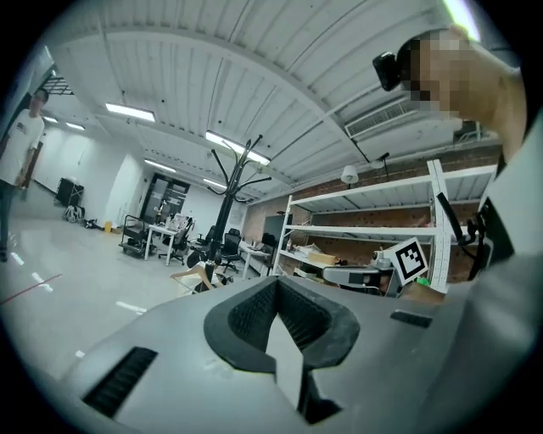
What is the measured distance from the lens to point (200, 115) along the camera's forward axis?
5.763 feet

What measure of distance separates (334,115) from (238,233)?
3567mm

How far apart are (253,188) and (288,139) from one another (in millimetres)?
3119

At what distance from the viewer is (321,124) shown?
1570mm

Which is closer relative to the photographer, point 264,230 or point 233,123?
point 233,123

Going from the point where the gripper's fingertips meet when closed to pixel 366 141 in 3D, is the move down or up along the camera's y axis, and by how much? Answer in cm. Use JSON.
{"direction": "up", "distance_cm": 98.3}

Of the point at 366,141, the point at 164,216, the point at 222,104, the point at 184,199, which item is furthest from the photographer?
the point at 184,199

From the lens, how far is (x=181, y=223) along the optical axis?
3170 millimetres

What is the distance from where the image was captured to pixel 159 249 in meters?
2.665

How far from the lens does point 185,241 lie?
277.8cm

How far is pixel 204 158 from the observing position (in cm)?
331.7

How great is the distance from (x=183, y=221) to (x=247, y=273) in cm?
236.7

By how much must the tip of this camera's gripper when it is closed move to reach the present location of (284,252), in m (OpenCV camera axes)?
(0.183, 0.529, 1.838)

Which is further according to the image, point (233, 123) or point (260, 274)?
point (260, 274)

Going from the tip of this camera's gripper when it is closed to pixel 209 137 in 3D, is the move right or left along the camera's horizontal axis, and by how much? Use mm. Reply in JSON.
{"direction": "left", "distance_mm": 1039}

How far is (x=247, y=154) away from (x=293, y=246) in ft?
5.604

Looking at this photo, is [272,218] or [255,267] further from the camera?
[255,267]

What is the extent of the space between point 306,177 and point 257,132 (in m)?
1.710

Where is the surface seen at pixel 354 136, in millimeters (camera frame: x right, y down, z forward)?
(1021, -990, 1287)

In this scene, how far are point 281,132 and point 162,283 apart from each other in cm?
319.6

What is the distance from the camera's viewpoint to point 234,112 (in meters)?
1.666

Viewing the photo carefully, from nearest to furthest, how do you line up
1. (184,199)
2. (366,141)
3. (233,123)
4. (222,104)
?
(366,141), (222,104), (233,123), (184,199)

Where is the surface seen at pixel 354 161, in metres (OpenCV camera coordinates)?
(1.537, -1.011, 2.065)

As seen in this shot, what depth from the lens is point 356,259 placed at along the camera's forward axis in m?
1.549

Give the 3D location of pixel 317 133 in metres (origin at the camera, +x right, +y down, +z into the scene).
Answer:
(0.719, -1.300, 1.769)

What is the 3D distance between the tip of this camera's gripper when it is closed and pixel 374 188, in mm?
1415

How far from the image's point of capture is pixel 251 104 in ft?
4.890
